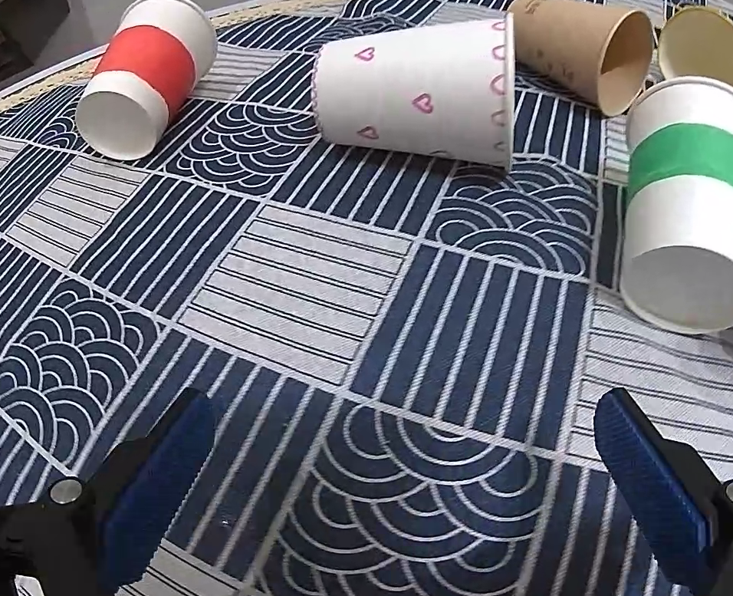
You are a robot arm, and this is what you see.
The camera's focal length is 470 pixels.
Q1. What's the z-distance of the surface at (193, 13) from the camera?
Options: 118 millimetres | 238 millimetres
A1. 238 millimetres

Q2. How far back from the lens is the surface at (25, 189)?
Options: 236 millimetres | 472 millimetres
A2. 236 millimetres

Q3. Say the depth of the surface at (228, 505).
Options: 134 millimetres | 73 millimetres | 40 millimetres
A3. 134 millimetres

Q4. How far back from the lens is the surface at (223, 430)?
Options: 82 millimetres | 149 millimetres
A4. 149 millimetres

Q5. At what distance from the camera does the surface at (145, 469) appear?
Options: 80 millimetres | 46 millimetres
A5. 80 millimetres

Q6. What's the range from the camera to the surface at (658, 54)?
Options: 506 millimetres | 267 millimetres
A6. 267 millimetres

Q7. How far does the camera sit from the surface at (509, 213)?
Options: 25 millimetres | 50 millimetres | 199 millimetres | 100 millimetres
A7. 199 millimetres

